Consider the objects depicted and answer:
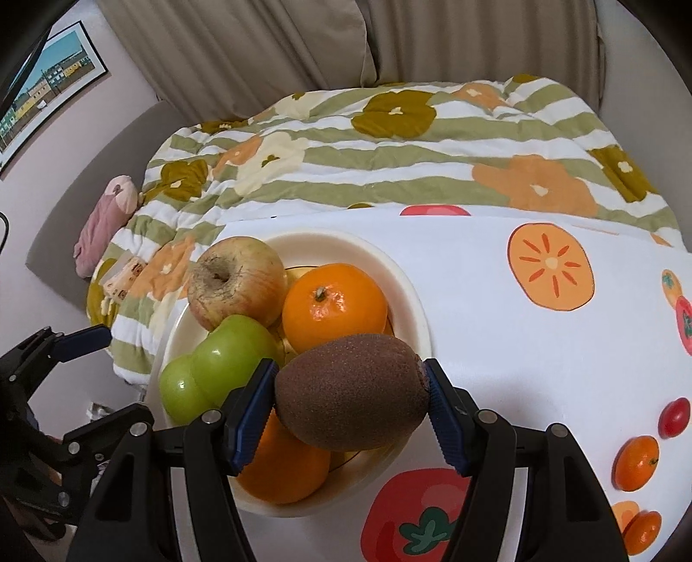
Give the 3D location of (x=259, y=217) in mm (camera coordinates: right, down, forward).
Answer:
(-208, -189, 596)

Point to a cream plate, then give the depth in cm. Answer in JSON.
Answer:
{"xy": [402, 276], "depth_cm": 15.5}

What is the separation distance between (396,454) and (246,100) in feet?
4.903

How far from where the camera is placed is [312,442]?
0.095m

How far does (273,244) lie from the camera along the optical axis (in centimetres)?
20.5

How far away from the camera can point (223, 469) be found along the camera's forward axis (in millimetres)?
60

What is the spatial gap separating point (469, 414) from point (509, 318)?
4.31 inches

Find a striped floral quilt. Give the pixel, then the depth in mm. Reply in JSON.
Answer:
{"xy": [410, 151], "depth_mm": 551}

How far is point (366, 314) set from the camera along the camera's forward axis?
13.7 cm

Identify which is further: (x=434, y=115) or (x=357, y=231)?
(x=434, y=115)

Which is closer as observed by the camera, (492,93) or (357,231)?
(357,231)

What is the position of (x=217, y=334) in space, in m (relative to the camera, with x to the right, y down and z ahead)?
(-0.067, 0.020, 0.126)

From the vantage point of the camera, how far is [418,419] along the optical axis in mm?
94

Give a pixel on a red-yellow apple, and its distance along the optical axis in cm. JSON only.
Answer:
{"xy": [235, 281], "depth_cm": 15.3}

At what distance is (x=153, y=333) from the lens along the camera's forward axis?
52.3 cm

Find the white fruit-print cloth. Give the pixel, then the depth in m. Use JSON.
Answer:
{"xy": [518, 303], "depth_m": 0.157}

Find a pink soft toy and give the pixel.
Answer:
(106, 225)

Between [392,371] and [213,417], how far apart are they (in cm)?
6.5

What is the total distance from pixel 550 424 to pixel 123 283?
2.932 feet

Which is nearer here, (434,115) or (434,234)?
(434,234)

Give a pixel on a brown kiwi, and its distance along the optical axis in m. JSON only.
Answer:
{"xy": [352, 395], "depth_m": 0.091}

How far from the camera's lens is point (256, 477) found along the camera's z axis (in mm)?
102

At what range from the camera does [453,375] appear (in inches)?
5.91
